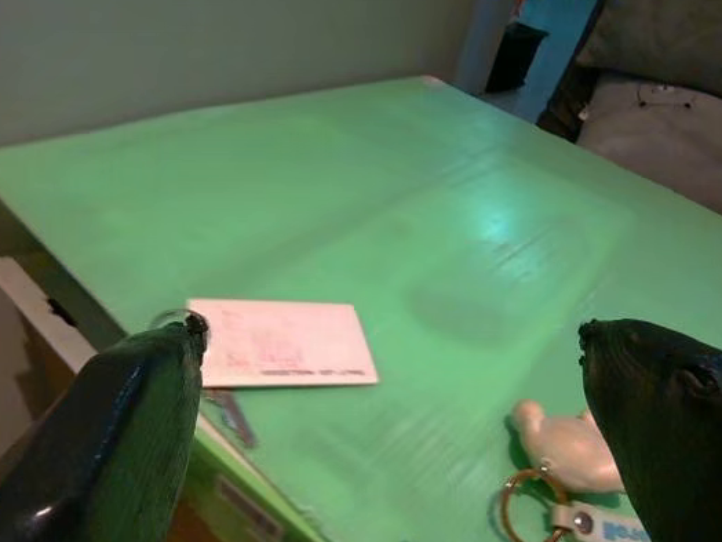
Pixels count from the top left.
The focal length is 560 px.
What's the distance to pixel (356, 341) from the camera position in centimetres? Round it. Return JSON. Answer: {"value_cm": 28}
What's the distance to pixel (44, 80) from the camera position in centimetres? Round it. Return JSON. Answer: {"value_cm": 35}
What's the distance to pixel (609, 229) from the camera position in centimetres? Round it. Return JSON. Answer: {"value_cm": 45}
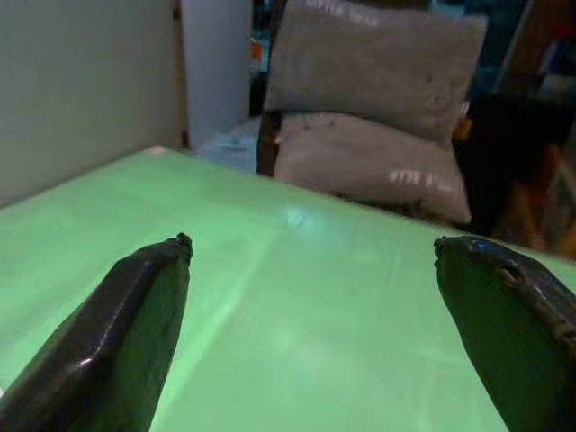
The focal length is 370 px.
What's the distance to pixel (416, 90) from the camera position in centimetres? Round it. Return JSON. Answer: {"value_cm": 81}
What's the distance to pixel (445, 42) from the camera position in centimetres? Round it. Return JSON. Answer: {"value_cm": 81}
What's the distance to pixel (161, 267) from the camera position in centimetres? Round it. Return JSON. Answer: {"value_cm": 8}
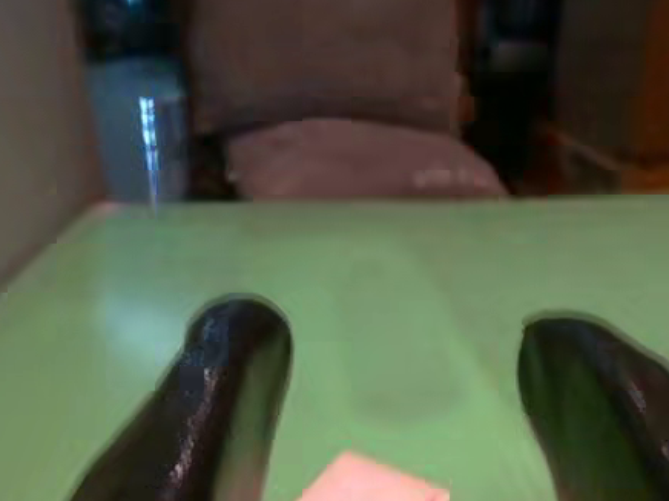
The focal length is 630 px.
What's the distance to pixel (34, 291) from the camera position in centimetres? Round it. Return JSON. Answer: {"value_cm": 46}
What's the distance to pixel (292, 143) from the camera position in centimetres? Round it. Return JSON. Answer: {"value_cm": 90}
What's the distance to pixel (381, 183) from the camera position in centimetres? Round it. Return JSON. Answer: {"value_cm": 89}
